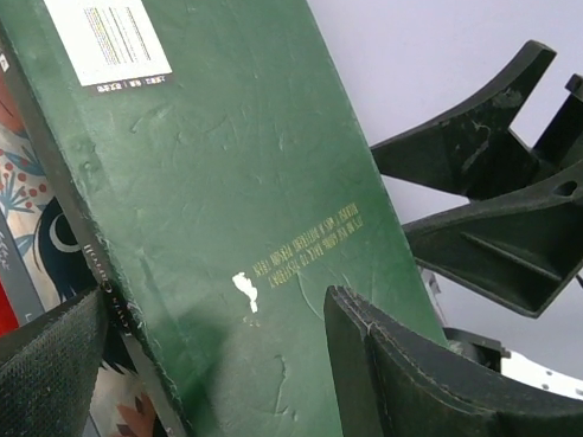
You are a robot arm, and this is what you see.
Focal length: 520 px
Operator: Compute the lateral displacement of the green book @ <157, 45> from the center of the fingertips.
Robot: left 0.8 inches
Operator: By how much should the gripper move forward to bring its tips level with the green book @ <157, 45>?
Robot: 2.8 inches
